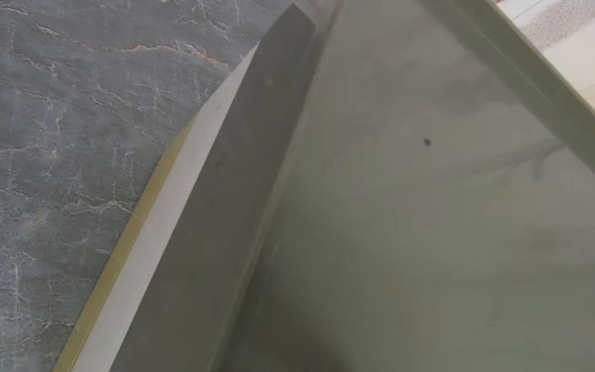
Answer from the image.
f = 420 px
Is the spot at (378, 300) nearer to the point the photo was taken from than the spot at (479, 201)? yes
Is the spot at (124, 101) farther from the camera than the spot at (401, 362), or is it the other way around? Looks like the spot at (124, 101).
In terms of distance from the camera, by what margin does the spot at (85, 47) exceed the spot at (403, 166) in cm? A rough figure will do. The spot at (85, 47) is 16 centimetres farther back.
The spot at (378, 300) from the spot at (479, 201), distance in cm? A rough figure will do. Approximately 6 centimetres.
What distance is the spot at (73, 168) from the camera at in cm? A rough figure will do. Its depth is about 26 centimetres.
